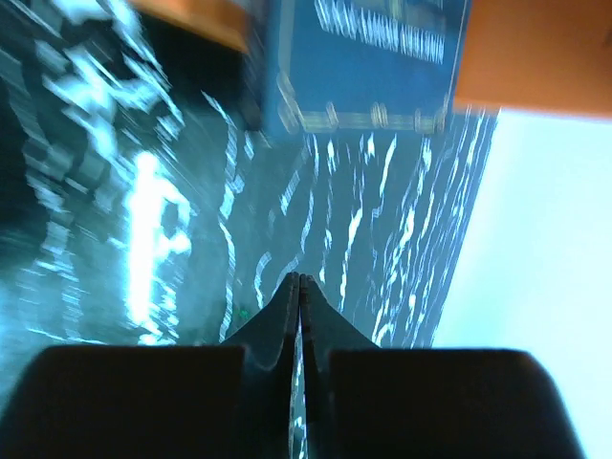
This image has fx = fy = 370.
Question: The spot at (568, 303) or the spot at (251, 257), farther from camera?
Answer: The spot at (568, 303) is the more distant one.

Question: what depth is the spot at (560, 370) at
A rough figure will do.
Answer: 60 cm, roughly.

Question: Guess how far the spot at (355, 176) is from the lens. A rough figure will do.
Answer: Its depth is about 31 cm.

